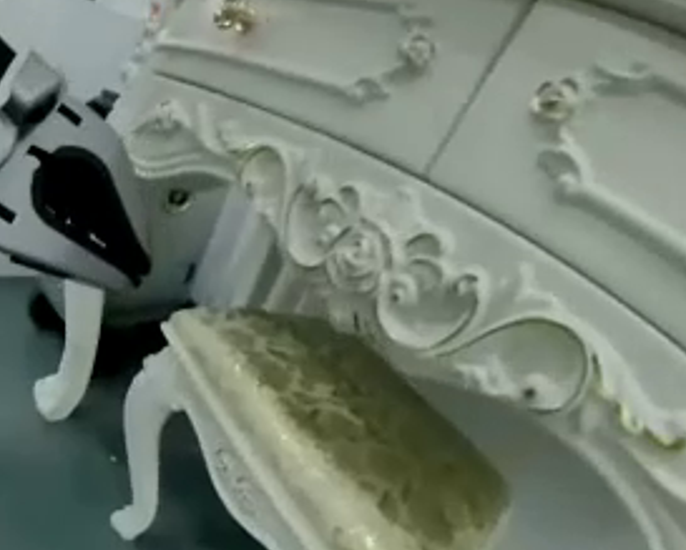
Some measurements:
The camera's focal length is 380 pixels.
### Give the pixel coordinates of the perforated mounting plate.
no perforated mounting plate in this image

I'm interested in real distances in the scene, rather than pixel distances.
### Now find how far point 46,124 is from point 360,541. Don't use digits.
twelve inches

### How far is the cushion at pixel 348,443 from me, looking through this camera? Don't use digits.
ten inches

